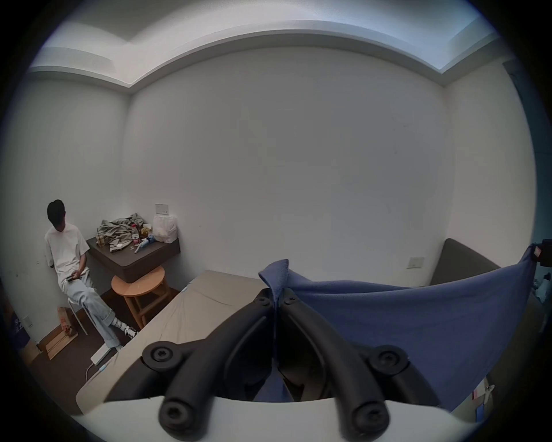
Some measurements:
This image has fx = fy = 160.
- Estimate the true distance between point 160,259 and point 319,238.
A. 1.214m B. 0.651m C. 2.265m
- A
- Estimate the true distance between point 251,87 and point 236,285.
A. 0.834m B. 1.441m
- B
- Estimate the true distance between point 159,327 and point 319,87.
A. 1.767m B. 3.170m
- A
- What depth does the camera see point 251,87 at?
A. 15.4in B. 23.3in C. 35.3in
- C
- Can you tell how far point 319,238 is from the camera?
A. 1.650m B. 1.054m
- B
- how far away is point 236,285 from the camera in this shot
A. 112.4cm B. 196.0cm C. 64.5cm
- A
